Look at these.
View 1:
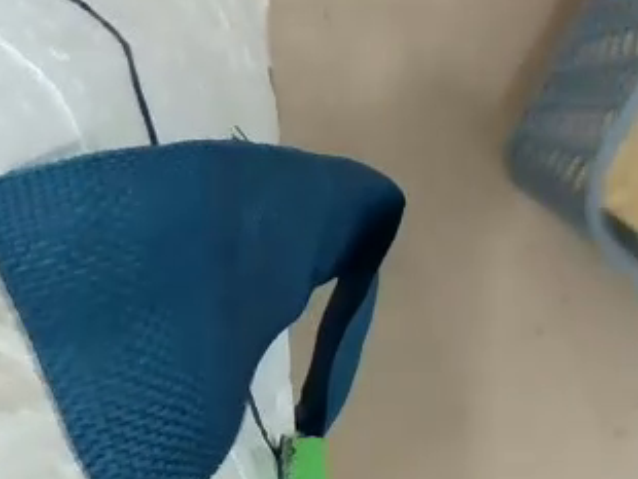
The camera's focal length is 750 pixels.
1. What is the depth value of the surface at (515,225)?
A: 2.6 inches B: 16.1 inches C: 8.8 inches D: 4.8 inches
B
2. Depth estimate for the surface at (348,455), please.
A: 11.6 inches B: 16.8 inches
B
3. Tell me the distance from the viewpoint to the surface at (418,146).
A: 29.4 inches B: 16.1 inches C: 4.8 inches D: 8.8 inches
B
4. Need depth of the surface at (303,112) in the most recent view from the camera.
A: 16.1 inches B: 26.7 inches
A
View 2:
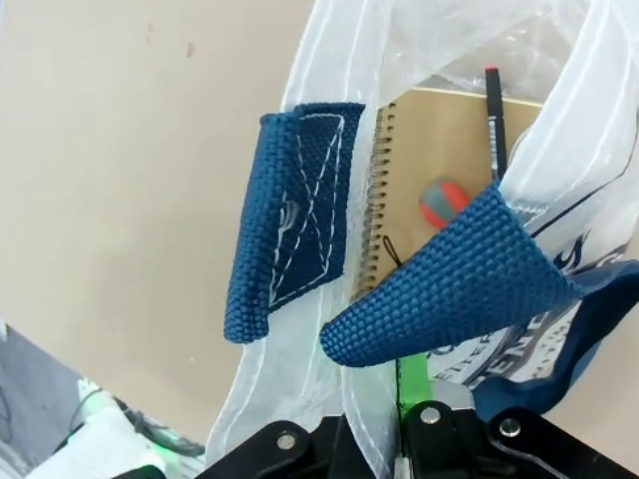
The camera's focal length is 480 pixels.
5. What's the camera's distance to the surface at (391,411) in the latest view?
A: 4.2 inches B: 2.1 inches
A
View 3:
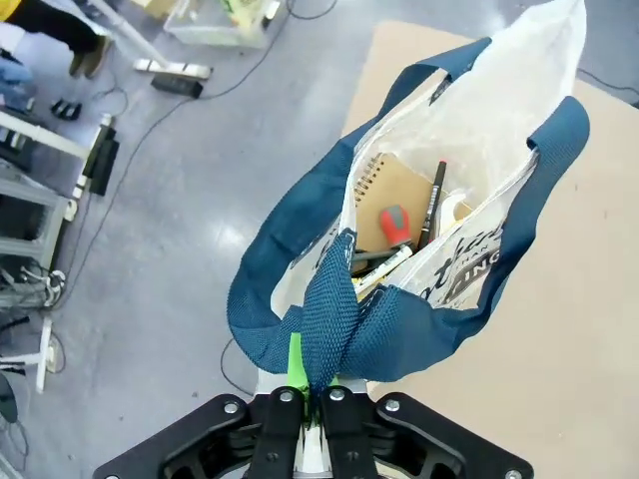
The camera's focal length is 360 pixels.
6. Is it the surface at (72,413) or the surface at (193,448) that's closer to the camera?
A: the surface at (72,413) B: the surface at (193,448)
B
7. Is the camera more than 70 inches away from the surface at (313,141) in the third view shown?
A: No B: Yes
A
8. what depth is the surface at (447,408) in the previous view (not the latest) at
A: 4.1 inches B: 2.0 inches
A
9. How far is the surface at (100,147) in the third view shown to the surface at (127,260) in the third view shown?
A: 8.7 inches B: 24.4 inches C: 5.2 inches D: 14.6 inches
B
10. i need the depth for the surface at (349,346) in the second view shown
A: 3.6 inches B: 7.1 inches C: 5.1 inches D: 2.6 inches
A
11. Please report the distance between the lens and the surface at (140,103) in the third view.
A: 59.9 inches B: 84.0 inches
A
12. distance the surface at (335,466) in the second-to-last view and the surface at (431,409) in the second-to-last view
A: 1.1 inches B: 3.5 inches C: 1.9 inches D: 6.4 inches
A
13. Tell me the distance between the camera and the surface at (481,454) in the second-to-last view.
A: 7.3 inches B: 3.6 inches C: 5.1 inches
B
